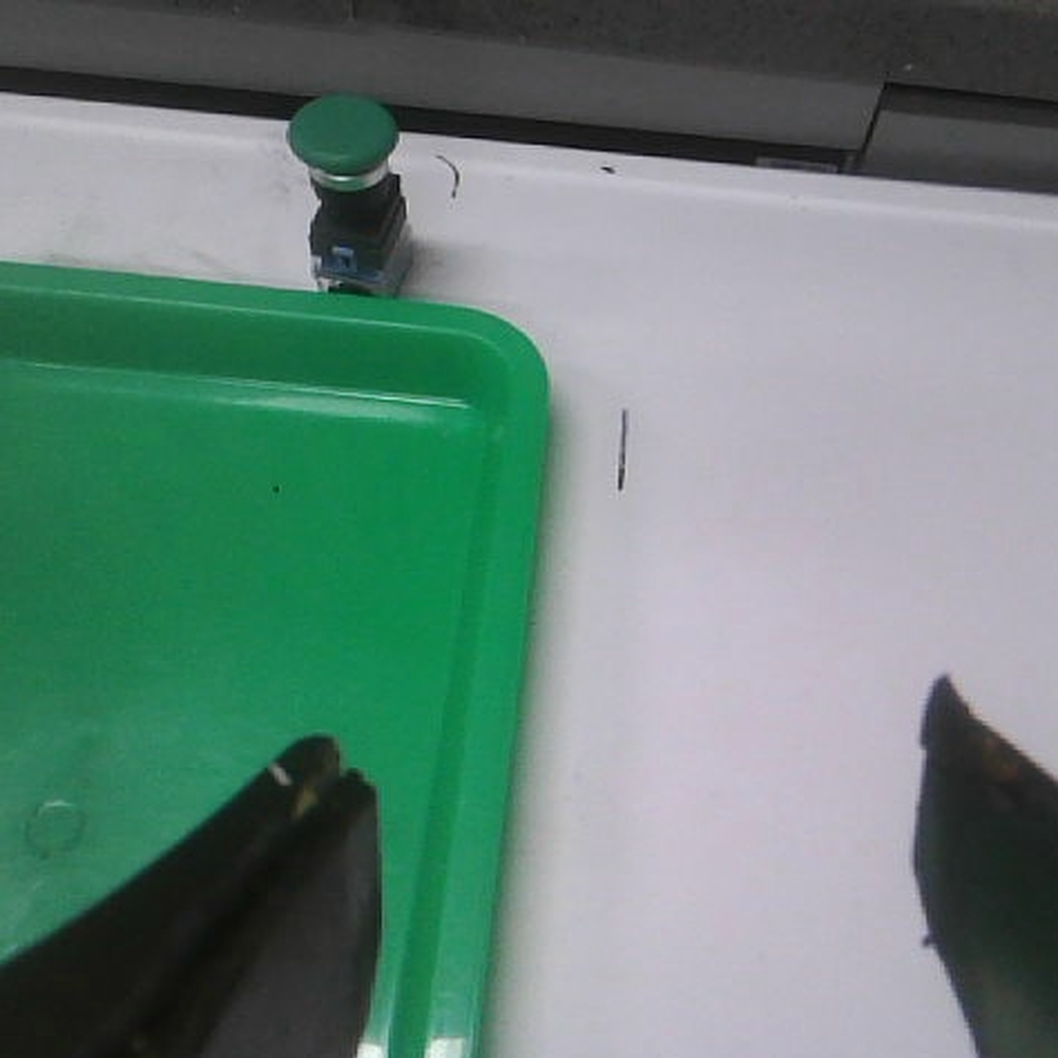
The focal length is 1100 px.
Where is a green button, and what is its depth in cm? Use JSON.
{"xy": [340, 135], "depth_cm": 38.6}
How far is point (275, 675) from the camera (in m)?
0.35
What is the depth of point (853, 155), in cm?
51.3
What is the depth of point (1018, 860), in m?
0.09
